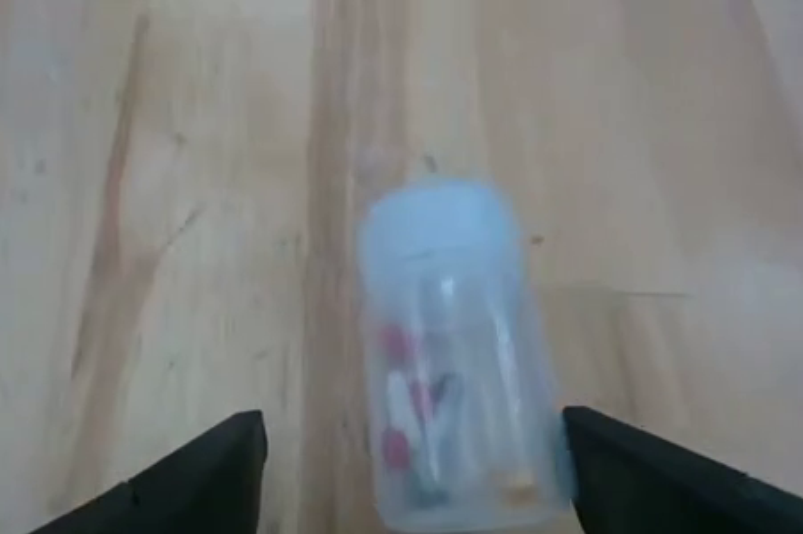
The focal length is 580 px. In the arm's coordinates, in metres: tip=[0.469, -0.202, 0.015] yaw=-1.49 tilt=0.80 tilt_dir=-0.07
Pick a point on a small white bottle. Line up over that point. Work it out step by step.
Small white bottle: pixel (469, 347)
Going straight down, the gripper lands at: (414, 426)
Offset right in the picture ≈ 0.009 m
Offset up in the picture ≈ 0.013 m
Picture right, in the arm's axes = (cos(yaw), sin(yaw)) = (cos(-1.49), sin(-1.49)) = (0.081, -0.997)
Picture up, in the arm's axes = (-sin(yaw), cos(yaw)) = (0.997, 0.081)
Move = offset right × picture right + offset up × picture up = 0.009 × (0.081, -0.997) + 0.013 × (0.997, 0.081) = (0.014, -0.008) m
Goal = tip + move = (0.469, -0.202) + (0.014, -0.008) = (0.483, -0.210) m
Distance to move = √(0.014² + (-0.008)²) = 0.016 m
Lined up already (within 0.02 m)? 0.016 < 0.02, so yes
